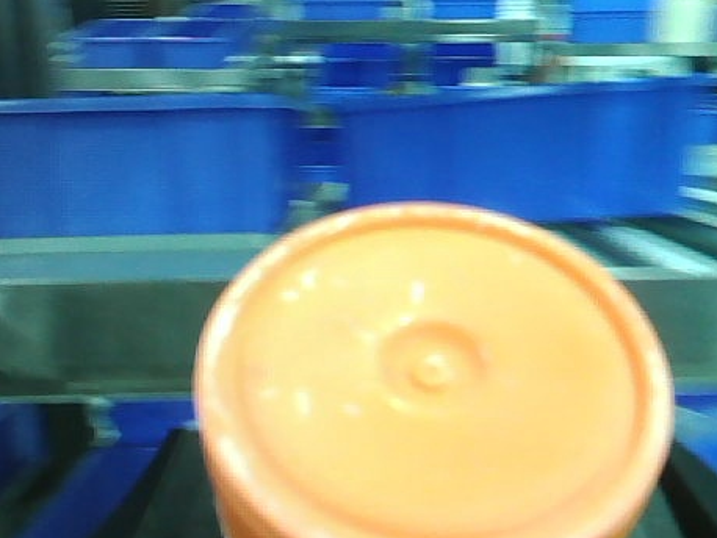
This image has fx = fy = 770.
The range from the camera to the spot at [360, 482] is 0.075 meters.
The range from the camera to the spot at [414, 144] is 0.914 meters.
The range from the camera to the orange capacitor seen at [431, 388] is 0.083 meters.
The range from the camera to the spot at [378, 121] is 0.900 meters.
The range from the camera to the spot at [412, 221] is 0.096 meters.
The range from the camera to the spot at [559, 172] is 0.920 meters.
